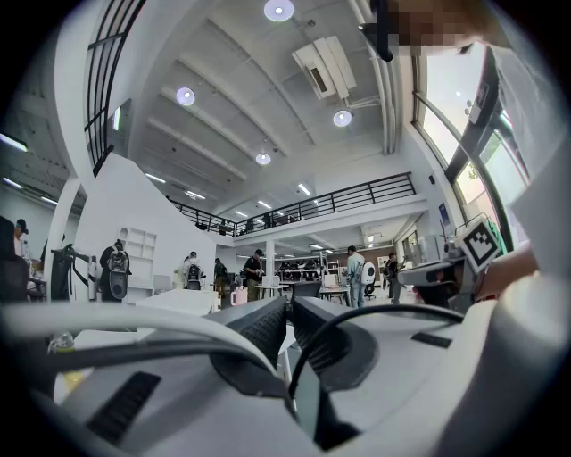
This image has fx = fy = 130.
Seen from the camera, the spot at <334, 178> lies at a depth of 4.732m.
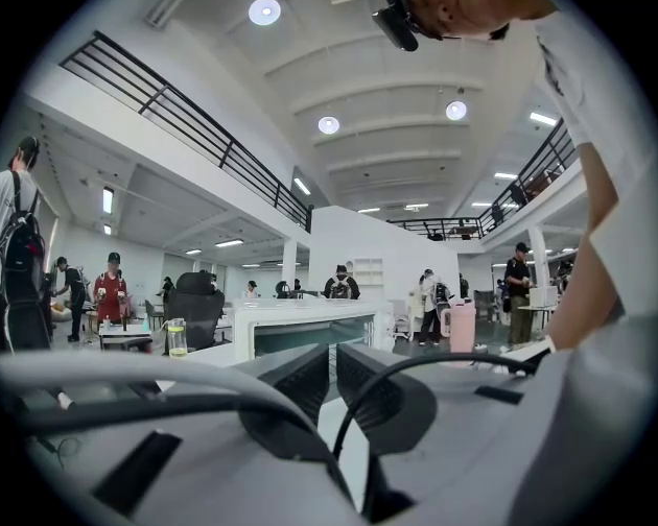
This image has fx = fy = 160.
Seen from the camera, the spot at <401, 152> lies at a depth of 4.982m.
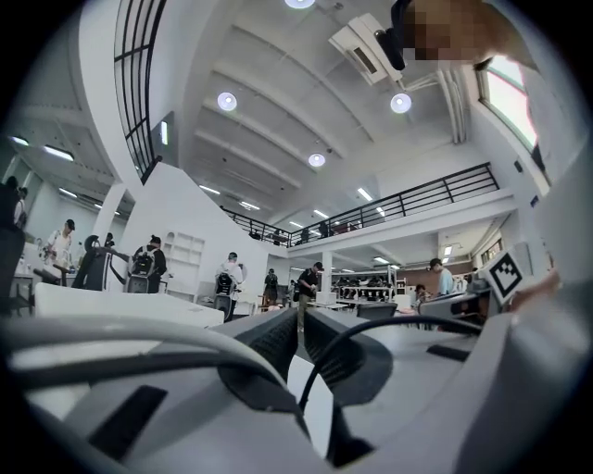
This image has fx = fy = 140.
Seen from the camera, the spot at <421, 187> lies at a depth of 2.895m.
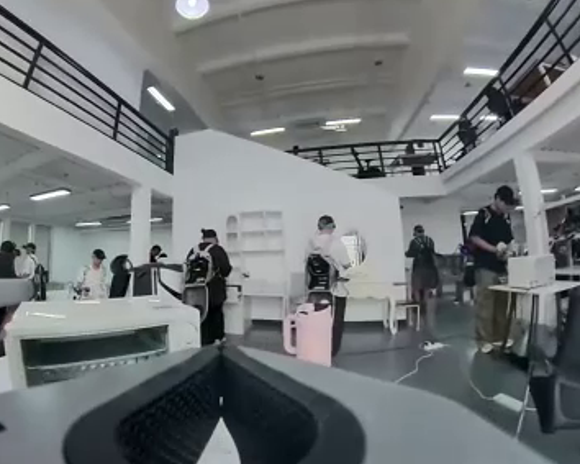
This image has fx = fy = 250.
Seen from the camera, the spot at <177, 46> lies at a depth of 4.509m.
